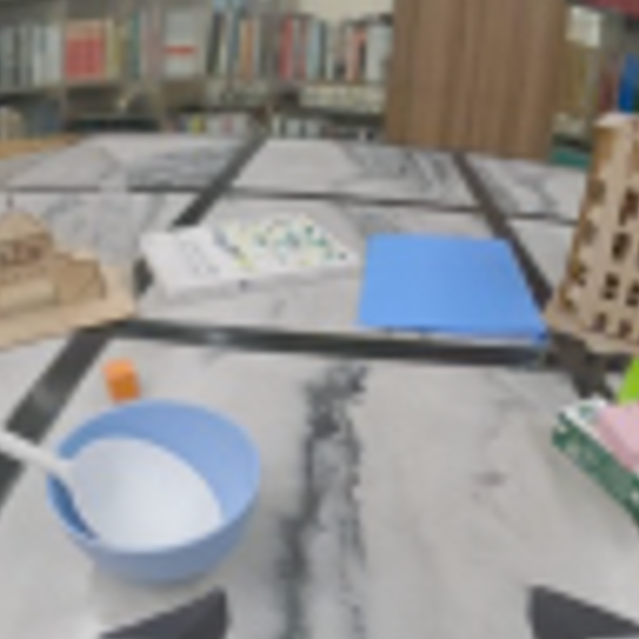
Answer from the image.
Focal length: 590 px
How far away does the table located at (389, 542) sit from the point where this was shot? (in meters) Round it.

0.40 meters, roughly.

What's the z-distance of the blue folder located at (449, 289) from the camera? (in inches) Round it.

Roughly 30 inches from the viewpoint.

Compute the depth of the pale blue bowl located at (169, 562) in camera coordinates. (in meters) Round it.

It's about 0.31 meters away.

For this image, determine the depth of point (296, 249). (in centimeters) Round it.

Looks like 85 centimeters.

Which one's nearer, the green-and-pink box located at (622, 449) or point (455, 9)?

It's the green-and-pink box located at (622, 449).

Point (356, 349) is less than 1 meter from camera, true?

yes

